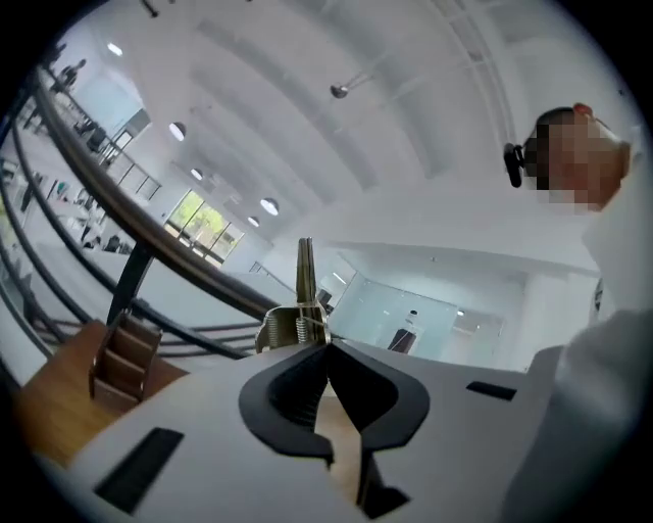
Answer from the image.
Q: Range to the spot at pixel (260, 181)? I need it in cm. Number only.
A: 479.1
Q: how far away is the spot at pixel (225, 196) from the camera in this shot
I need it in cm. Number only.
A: 509.2
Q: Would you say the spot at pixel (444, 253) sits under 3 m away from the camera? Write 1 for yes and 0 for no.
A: 1
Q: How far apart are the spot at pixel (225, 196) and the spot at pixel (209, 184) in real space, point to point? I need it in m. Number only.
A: 0.806
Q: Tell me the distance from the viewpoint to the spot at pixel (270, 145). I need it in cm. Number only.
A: 327.2
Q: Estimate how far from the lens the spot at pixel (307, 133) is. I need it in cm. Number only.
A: 263.5
